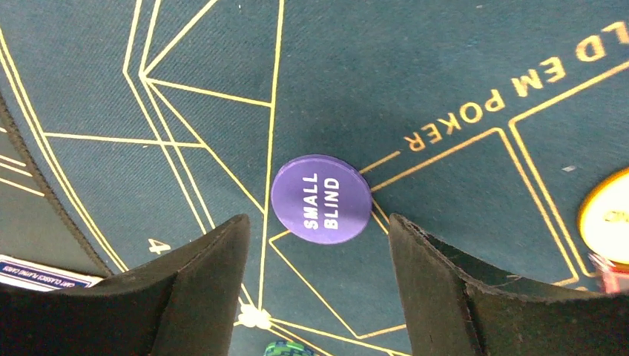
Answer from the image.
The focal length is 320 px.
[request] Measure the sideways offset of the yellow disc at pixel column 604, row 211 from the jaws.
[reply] right 11.4 centimetres
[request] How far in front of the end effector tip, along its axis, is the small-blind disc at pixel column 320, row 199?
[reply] 1.4 centimetres
